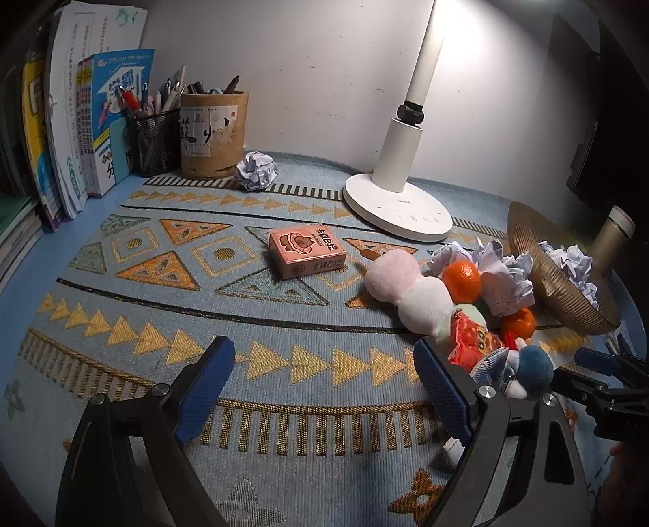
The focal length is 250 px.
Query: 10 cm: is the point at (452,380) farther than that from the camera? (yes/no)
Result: No.
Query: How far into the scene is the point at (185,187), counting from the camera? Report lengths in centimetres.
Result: 27.9 cm.
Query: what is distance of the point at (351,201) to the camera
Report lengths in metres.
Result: 0.290 m.
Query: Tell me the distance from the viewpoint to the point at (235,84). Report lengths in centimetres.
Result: 23.1 cm.
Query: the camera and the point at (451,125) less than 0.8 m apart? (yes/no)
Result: Yes.
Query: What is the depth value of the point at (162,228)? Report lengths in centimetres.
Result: 21.5 cm.
